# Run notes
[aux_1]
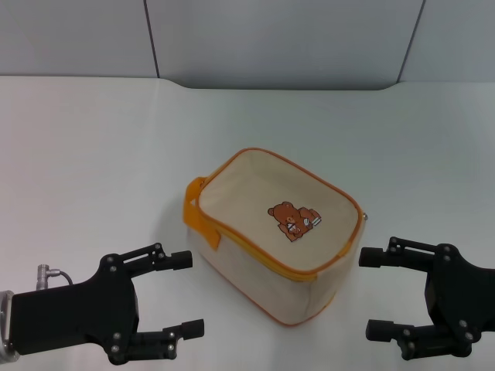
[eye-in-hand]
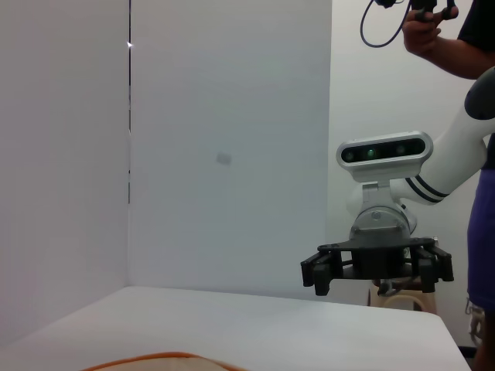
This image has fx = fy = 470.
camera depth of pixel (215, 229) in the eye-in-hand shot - 918 mm
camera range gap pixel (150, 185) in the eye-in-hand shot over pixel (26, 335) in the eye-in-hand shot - 257 mm
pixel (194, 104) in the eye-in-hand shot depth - 907 mm
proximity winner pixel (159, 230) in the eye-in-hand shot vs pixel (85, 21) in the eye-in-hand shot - pixel (85, 21) in the eye-in-hand shot
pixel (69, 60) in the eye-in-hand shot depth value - 741 mm
